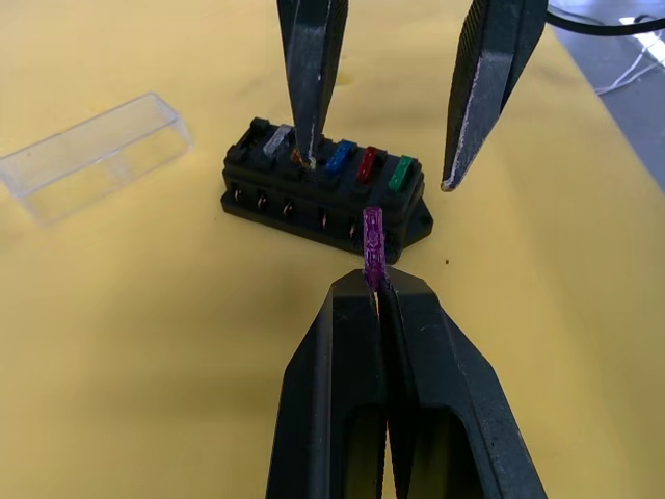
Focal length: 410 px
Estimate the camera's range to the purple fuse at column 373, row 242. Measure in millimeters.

Approximately 93 mm

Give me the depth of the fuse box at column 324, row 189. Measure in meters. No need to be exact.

Approximately 0.17 m

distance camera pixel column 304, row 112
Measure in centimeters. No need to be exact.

Approximately 10 cm

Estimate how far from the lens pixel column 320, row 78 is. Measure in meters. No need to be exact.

Approximately 0.10 m

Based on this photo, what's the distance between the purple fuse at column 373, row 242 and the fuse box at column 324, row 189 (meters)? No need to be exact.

Approximately 0.09 m

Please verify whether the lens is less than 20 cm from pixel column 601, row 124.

No

